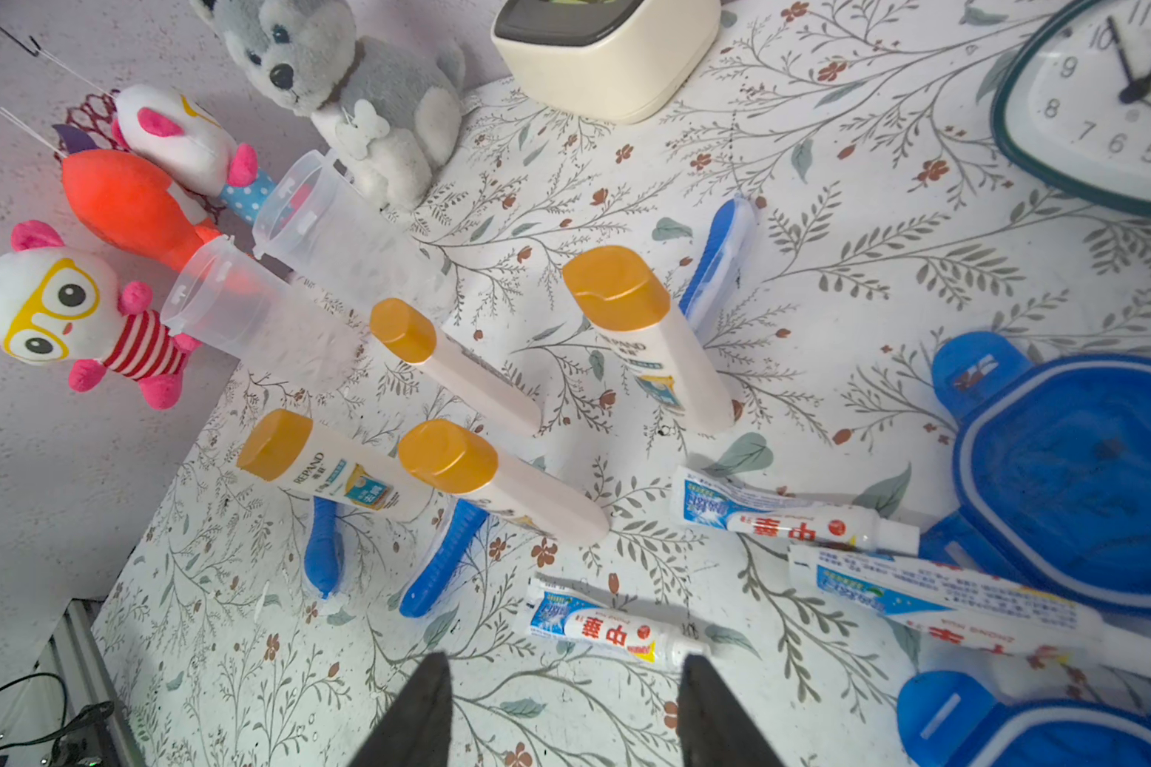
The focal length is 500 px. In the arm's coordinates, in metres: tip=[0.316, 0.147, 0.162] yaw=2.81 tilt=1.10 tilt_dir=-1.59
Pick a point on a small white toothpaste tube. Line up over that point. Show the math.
Small white toothpaste tube: at (977, 610)
Where the gripper would land: (758, 709)
Offset right in the image ≈ 0.083 m
Offset up in the image ≈ 0.027 m
Image right, in the arm's axes = (cos(yaw), sin(yaw)) = (cos(2.81), sin(2.81)) = (-0.946, 0.326)
Image up, in the arm's axes = (-sin(yaw), cos(yaw)) = (-0.326, -0.946)
Move = offset right × image right + offset up × image up = 0.083 × (-0.946, 0.326) + 0.027 × (-0.326, -0.946) = (-0.087, 0.002) m
New position = tip + move = (0.316, 0.147) + (-0.087, 0.002) = (0.229, 0.149) m
Distance to move = √((-0.087)² + 0.002²) = 0.087 m
Lined up already (within 0.02 m)? 0.087 ≥ 0.02, so no
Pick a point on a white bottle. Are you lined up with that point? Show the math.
White bottle: at (622, 296)
Where the gripper would land: (758, 709)
Offset right in the image ≈ 0.004 m
Offset up in the image ≈ 0.115 m
Image right, in the arm's axes = (cos(yaw), sin(yaw)) = (cos(2.81), sin(2.81)) = (-0.946, 0.326)
Image up, in the arm's axes = (-sin(yaw), cos(yaw)) = (-0.326, -0.946)
Move = offset right × image right + offset up × image up = 0.004 × (-0.946, 0.326) + 0.115 × (-0.326, -0.946) = (-0.041, -0.107) m
New position = tip + move = (0.316, 0.147) + (-0.041, -0.107) = (0.275, 0.040) m
Distance to move = √((-0.041)² + (-0.107)²) = 0.115 m
Lined up (within 0.02 m)? 0.115 ≥ 0.02, so no
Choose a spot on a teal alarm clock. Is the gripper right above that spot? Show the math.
Teal alarm clock: at (1135, 102)
Where the gripper would land: (758, 709)
Offset right in the image ≈ 0.182 m
Offset up in the image ≈ 0.181 m
Image right, in the arm's axes = (cos(yaw), sin(yaw)) = (cos(2.81), sin(2.81)) = (-0.946, 0.326)
Image up, in the arm's axes = (-sin(yaw), cos(yaw)) = (-0.326, -0.946)
Move = offset right × image right + offset up × image up = 0.182 × (-0.946, 0.326) + 0.181 × (-0.326, -0.946) = (-0.231, -0.112) m
New position = tip + move = (0.316, 0.147) + (-0.231, -0.112) = (0.085, 0.035) m
Distance to move = √((-0.231)² + (-0.112)²) = 0.257 m
Lined up (within 0.02 m)? 0.257 ≥ 0.02, so no
